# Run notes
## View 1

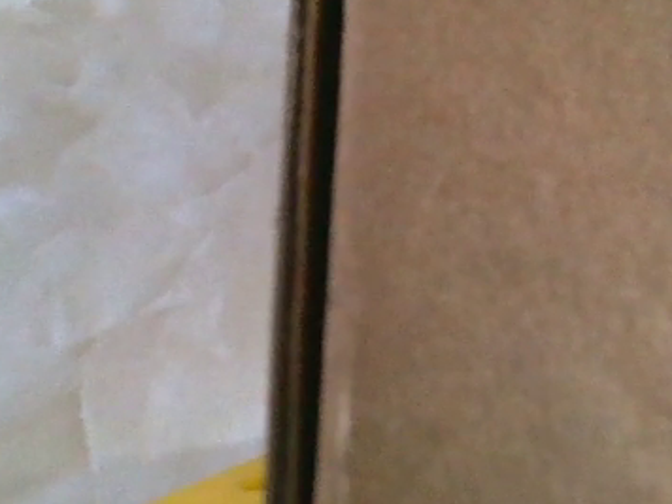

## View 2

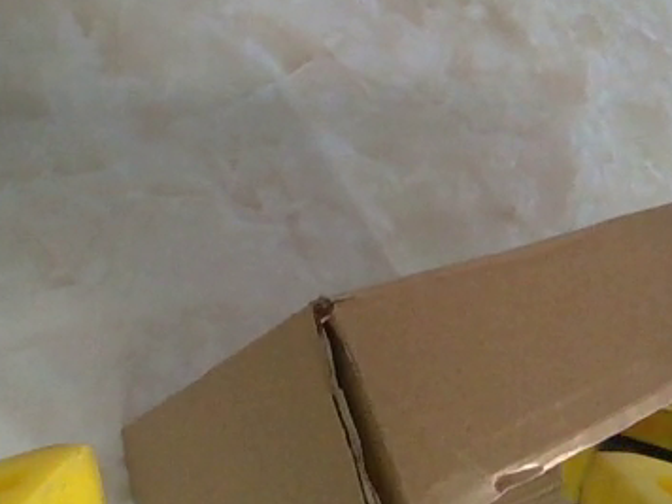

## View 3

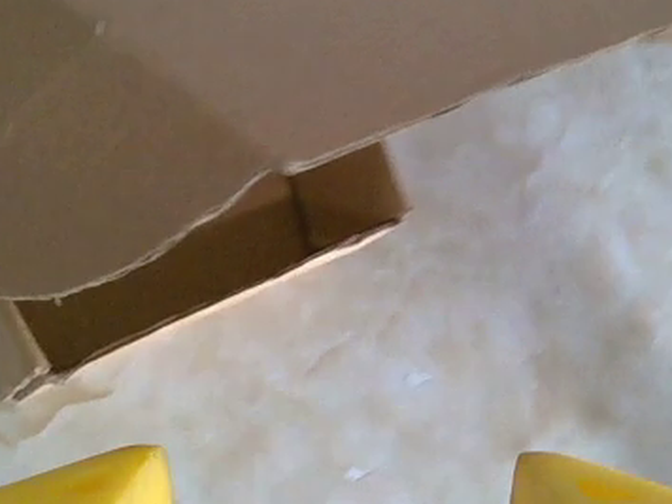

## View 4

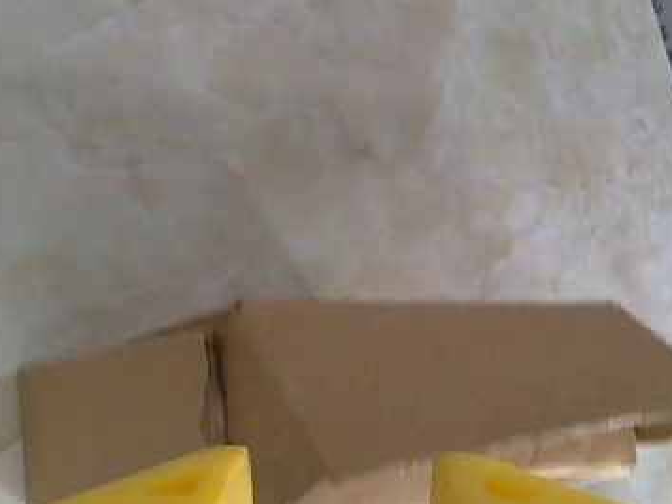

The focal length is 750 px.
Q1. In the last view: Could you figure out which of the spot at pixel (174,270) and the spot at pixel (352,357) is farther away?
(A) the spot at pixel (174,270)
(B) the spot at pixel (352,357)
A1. A

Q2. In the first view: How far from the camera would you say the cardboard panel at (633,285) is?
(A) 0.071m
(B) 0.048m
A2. B

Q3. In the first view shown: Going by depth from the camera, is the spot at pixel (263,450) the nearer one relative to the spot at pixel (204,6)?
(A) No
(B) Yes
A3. B

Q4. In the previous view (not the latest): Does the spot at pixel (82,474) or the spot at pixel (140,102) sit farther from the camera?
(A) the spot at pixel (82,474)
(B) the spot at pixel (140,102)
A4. B

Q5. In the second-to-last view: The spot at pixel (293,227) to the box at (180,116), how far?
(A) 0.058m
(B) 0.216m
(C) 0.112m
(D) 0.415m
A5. B

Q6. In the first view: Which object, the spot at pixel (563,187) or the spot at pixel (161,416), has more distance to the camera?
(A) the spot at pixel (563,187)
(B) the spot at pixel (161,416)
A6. B

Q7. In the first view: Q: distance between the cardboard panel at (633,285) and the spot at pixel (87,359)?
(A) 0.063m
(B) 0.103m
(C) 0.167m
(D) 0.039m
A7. C

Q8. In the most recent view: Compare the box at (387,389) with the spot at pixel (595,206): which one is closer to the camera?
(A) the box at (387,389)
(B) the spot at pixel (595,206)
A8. A

